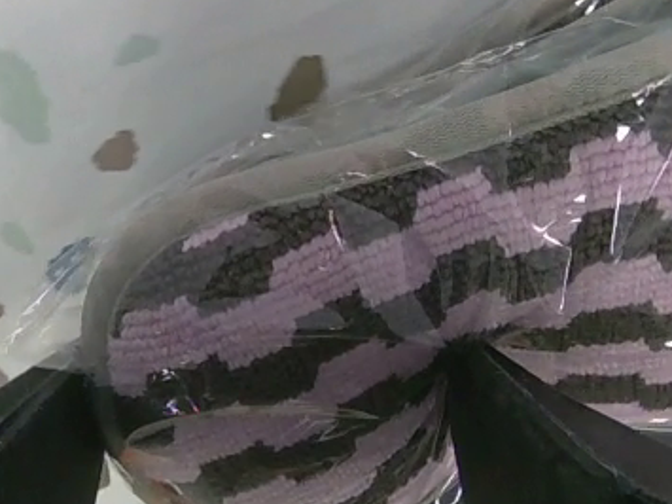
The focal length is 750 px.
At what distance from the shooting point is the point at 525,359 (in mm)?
136

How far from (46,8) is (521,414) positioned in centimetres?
10.2

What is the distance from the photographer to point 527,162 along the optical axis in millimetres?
118

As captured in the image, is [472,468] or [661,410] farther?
[661,410]

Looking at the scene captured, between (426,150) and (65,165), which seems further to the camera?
(65,165)

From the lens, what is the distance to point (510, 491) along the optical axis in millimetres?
104

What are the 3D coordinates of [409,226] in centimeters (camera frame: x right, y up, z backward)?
(1.1, 0.4, -11.8)

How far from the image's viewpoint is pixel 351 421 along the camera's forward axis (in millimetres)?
132

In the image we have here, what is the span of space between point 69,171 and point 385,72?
0.066 meters

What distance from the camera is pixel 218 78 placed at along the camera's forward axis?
0.465 feet

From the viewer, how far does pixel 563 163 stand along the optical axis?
0.390 feet

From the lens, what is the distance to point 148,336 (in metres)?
0.117

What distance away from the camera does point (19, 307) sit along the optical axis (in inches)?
6.29

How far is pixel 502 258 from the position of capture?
124 millimetres

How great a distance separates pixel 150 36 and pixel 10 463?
8.0 cm

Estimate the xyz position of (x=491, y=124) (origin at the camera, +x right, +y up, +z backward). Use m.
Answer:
(0.024, 0.020, -0.117)

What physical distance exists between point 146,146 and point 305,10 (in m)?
0.041

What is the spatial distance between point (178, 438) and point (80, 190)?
0.055 metres

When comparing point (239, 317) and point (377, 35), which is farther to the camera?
point (377, 35)

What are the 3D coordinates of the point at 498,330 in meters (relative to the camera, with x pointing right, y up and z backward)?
(0.028, -0.014, -0.131)

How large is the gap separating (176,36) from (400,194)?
0.175 feet
